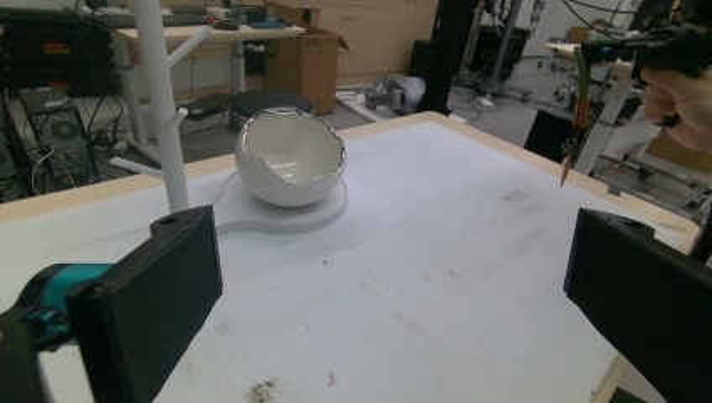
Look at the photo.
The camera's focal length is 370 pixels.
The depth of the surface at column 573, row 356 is 343 millimeters.
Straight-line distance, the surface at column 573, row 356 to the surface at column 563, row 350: 10 millimeters.
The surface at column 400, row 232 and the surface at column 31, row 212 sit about 459 millimeters from each other.
